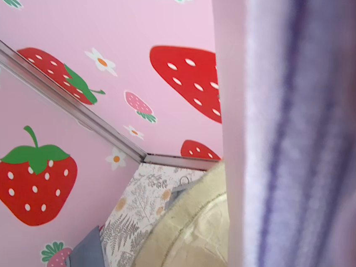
- Let me know whether the spot at pixel (x=25, y=203) is farther from the camera than 42 inches. (Y/N)
= N
- Is the spot at pixel (x=15, y=259) less than 12 inches out from the lens? (Y/N)
= N
- What's the straight distance from the spot at pixel (x=205, y=29) over to the spot at pixel (x=195, y=241) (inches)? Number only.
= 9.0
- Is the distance from the camera to the spot at pixel (x=35, y=95) smaller than the distance from the camera to the spot at pixel (x=97, y=28)? (Y/N)
= N
- Measure the straight-line distance from the spot at pixel (x=89, y=180) to the spot at pixel (x=35, y=95). Report lengths in inches. Number only.
= 9.2
- Along the viewing direction, how far away is the spot at pixel (x=195, y=241) (inches)? Number only.
= 11.5
